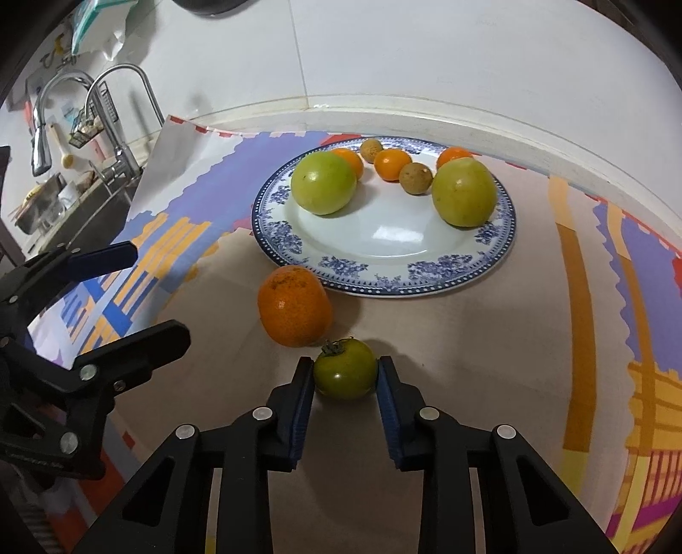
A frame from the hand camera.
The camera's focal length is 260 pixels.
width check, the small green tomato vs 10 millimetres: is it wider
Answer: Yes.
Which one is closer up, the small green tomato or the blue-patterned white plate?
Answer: The small green tomato.
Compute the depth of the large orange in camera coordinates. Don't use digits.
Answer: One hundred fifteen millimetres.
